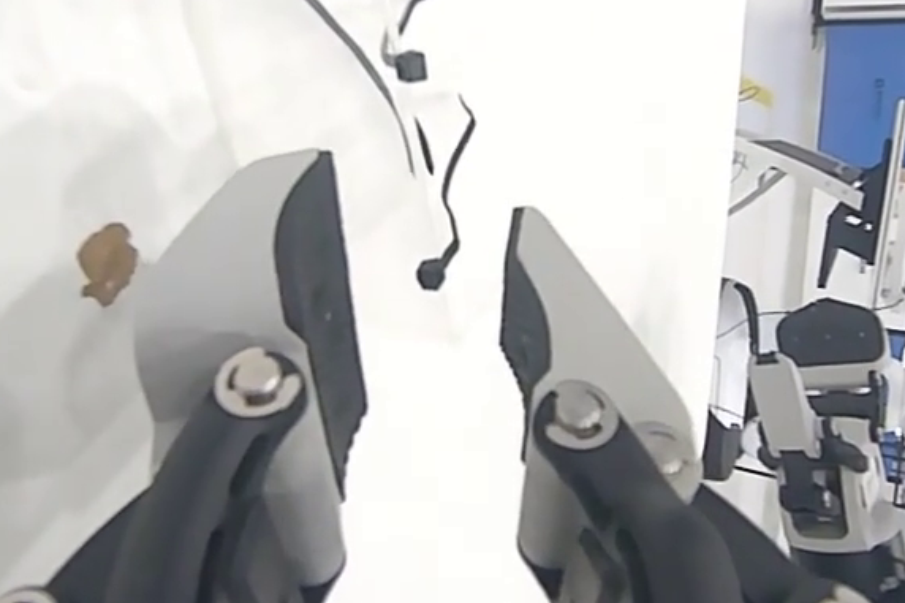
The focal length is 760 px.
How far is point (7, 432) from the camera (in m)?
0.12
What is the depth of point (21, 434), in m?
0.12
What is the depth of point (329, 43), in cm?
17.7
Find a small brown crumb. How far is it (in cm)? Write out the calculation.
Position in the image: (106, 260)
Opposite edges: (84, 295), (127, 229)
Apparent size = sqrt((127 - 84)^2 + (295 - 229)^2) = 79 px
Actual size ≈ 1.4 cm
Distance from the camera = focal length * actual size / apparent size = 760 * 1.4 / 79 = 13.5 cm
